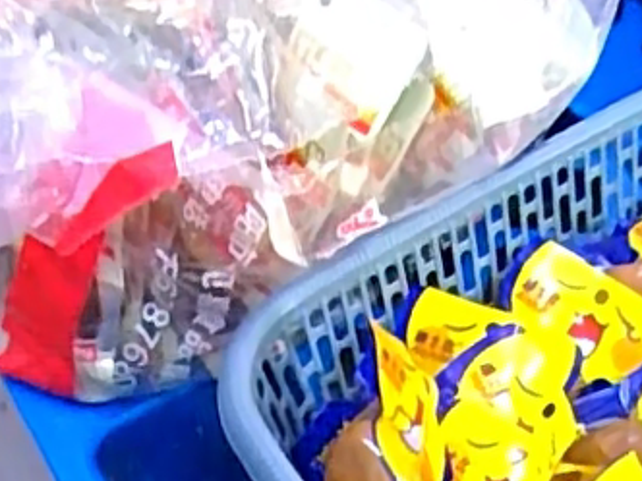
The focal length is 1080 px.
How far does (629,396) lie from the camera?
460 millimetres

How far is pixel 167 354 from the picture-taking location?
50.1 centimetres

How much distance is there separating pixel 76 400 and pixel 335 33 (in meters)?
0.216

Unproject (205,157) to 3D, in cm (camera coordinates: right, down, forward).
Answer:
(-4.3, -3.1, 41.3)

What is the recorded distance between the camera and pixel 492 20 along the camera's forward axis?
1.833ft

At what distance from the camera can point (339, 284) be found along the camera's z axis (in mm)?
456

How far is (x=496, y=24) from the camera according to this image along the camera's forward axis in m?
0.559

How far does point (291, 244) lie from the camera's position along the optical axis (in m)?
0.447

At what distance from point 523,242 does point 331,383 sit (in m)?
0.115

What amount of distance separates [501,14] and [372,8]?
0.081 metres

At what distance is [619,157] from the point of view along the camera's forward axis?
1.698 ft

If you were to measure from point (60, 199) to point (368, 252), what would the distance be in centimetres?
12.6

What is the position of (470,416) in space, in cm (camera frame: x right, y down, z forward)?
(5.6, 6.5, 39.3)

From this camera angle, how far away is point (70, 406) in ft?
1.752

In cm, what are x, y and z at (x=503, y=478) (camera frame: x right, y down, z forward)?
(6.5, 8.5, 37.8)

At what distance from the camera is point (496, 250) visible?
498 mm
